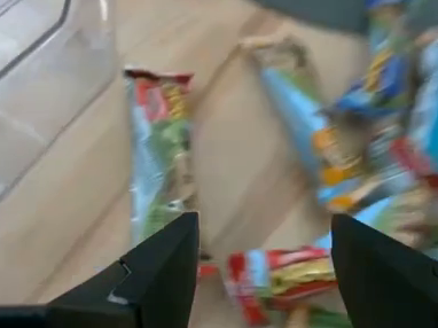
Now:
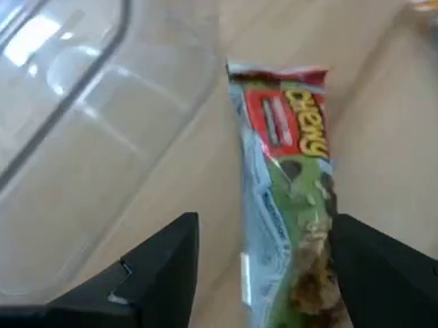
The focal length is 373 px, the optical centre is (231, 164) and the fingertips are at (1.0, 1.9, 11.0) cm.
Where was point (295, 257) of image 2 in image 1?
[165, 178]
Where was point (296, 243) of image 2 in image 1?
[166, 170]
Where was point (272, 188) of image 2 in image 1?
[151, 138]
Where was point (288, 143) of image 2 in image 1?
[163, 114]
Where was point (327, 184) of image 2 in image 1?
[185, 134]
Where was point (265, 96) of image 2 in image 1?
[149, 87]
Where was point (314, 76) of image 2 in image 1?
[182, 78]
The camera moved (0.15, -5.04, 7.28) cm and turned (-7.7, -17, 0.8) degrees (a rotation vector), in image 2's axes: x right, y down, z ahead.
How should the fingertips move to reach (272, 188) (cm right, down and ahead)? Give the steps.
In image 1: (151, 138)
Lens distortion: small
With the camera's turn undone = (151, 138) rotated by (7.7, 17, -0.8) degrees = (262, 88)
Parallax in y = 88 − 188 = -100 px
Pixels from centre = 88 − 164 = -76 px
Depth = (focal length × move down − pixels from centre × move ahead) / parallax = (373 × (-5.04) − (-76) × 7.28) / (-100) = (-1879.92 − (-553.28)) / (-100) = -1326.64 / (-100) = 13.3 cm
Right of the camera = (x − centre x) × depth / focal length = (272 − 231) × 13.3 / 373 = 1.5 cm
Down from the camera = (y − centre y) × depth / focal length = (188 − 164) × 13.3 / 373 = 0.9 cm
From the fingertips = (right, down, depth) − fingertips = (1.5, 0.9, 13.3) − (1.0, 1.9, 11.0) = (0.5, -1.0, 2.3) cm
Between the fingers? no
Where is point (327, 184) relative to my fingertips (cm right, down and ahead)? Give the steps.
In image 1: (185, 134)
Lens distortion: small
With the camera's turn undone = (185, 134) rotated by (7.7, 17, -0.8) degrees = (296, 82)
Parallax in y = 82 − 184 = -102 px
Pixels from centre = 82 − 164 = -82 px
Depth = (focal length × move down − pixels from centre × move ahead) / parallax = (373 × (-5.04) − (-82) × 7.28) / (-102) = (-1879.92 − (-596.96)) / (-102) = -1282.96 / (-102) = 12.6 cm
Right of the camera = (x − centre x) × depth / focal length = (327 − 231) × 12.6 / 373 = 3.2 cm
Down from the camera = (y − centre y) × depth / focal length = (184 − 164) × 12.6 / 373 = 0.7 cm
From the fingertips = (right, down, depth) − fingertips = (3.2, 0.7, 12.6) − (1.0, 1.9, 11.0) = (2.2, -1.2, 1.6) cm
Between the fingers? no
